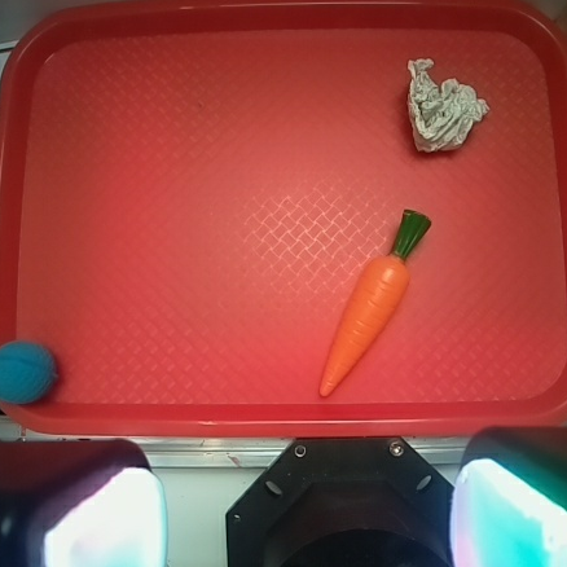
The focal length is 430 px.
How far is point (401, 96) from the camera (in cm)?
30.0
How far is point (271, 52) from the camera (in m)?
0.31
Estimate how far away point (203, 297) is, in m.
0.29
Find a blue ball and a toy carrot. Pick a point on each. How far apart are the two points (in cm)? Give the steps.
Blue ball: at (22, 373), depth ≈ 26.1 cm
Toy carrot: at (369, 308), depth ≈ 27.6 cm
Offset in the image plane ≈ 22.3 cm
Depth offset = 27.6 - 26.1 = 1.5 cm
Total distance = sqrt(offset in the image plane^2 + depth offset^2) = sqrt(22.3^2 + 1.5^2) = 22.4 cm
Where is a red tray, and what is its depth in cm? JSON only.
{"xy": [286, 414], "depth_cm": 27.2}
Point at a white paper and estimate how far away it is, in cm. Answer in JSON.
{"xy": [443, 106], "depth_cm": 28.3}
